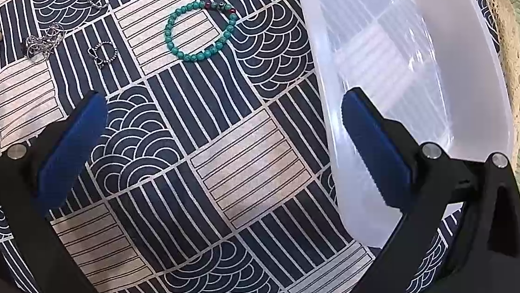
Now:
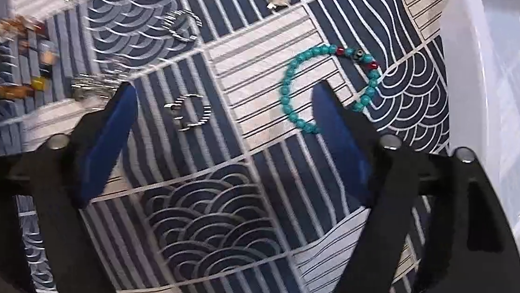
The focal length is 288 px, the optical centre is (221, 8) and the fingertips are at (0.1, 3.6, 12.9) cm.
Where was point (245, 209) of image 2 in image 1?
[148, 122]
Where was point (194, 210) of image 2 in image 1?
[111, 126]
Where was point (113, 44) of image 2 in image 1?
[51, 16]
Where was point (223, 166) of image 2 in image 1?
[127, 88]
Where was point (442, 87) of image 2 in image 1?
[302, 28]
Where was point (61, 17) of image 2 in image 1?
[13, 3]
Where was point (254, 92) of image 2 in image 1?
[146, 37]
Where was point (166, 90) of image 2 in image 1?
[87, 42]
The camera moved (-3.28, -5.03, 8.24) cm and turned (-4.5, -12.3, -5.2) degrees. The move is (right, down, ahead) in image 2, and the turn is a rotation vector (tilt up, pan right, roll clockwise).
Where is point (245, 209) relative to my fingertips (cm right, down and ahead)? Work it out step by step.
In image 1: (148, 122)
Lens distortion: too large to triangulate
Depth by eye ≈ 14.0 cm
Right of the camera ≈ 1.4 cm
Down from the camera ≈ 11.9 cm
Offset = (right, down, depth) - fingertips = (1.4, 11.9, 14.0) - (0.1, 3.6, 12.9) = (1.3, 8.3, 1.1) cm
Between the fingers? no
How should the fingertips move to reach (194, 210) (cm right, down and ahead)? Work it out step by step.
In image 1: (111, 126)
Lens distortion: too large to triangulate
Depth by eye ≈ 14.1 cm
Right of the camera ≈ -1.6 cm
Down from the camera ≈ 12.1 cm
Offset = (right, down, depth) - fingertips = (-1.6, 12.1, 14.1) - (0.1, 3.6, 12.9) = (-1.7, 8.5, 1.2) cm
Between the fingers? no
